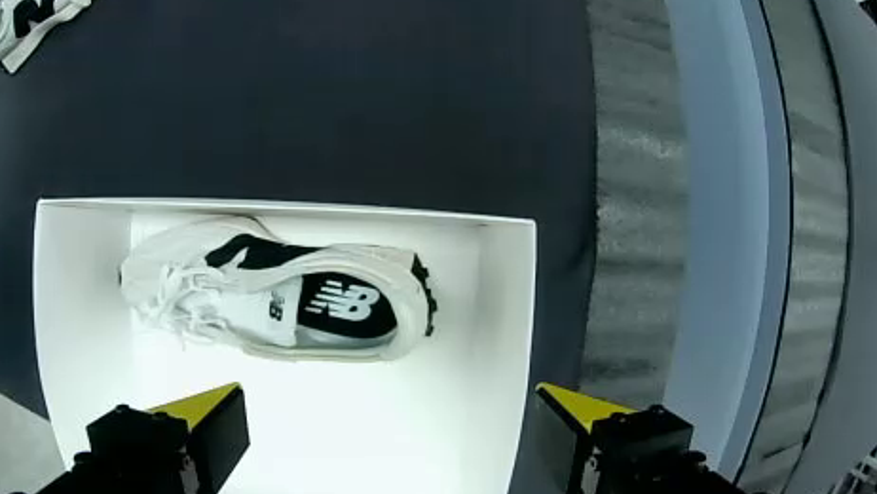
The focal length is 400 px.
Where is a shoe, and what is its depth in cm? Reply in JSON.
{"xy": [215, 282], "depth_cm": 28.8}
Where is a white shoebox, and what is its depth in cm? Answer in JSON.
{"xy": [367, 487], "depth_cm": 36.6}
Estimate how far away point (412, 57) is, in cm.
36.1
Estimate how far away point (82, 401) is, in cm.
27.7
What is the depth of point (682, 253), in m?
0.357
